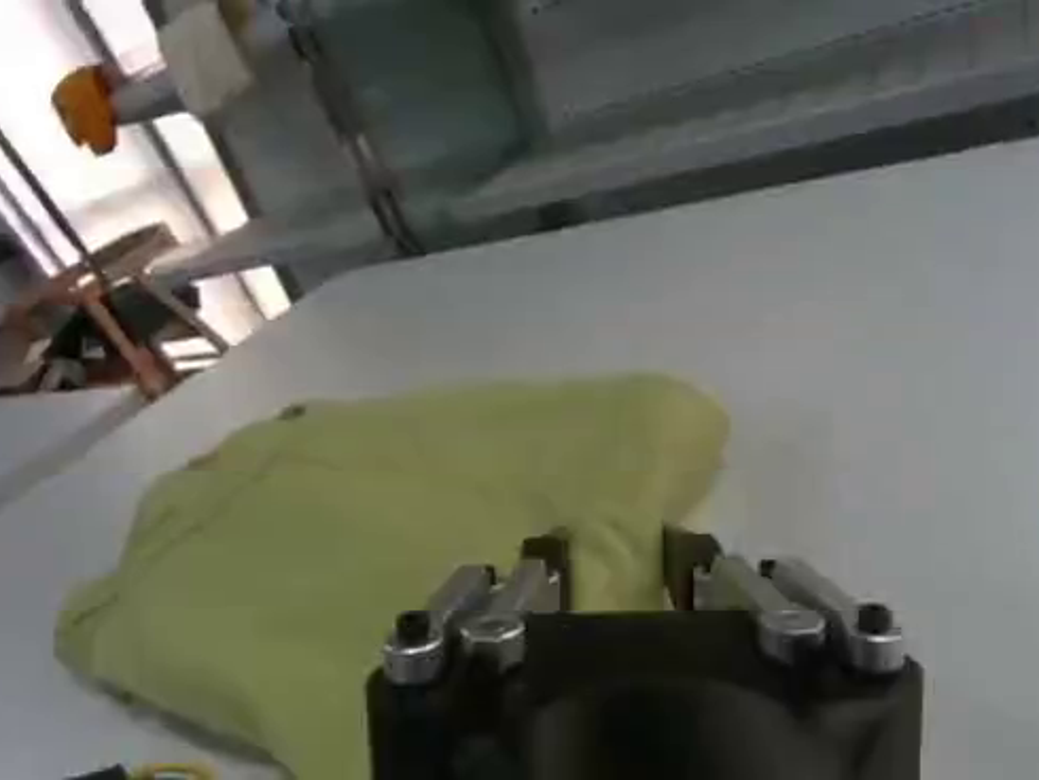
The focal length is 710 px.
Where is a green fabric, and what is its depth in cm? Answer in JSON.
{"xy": [210, 653], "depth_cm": 23.4}
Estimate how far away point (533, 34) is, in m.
1.313
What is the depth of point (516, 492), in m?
0.271
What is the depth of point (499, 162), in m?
1.299
